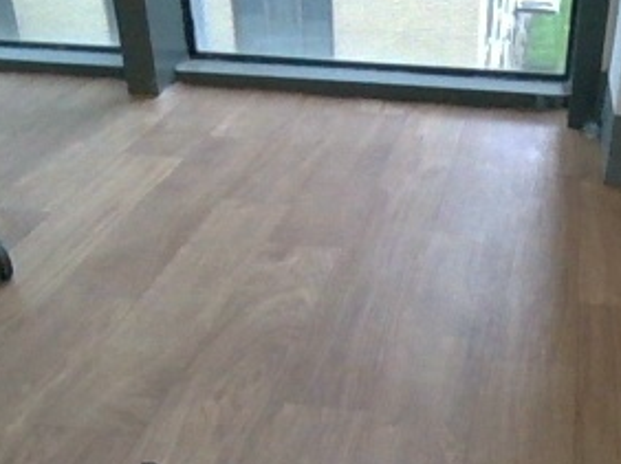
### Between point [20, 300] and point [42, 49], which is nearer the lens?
Point [20, 300] is nearer.

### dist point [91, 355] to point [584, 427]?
Close to 21.1 inches.

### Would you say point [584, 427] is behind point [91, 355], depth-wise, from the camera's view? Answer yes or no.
No.

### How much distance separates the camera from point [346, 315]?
It's 40.5 inches away.

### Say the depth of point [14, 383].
Looks like 37.8 inches.

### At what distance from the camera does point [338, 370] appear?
I'd say 36.7 inches.

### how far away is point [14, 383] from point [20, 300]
Roughly 7.0 inches in a straight line.

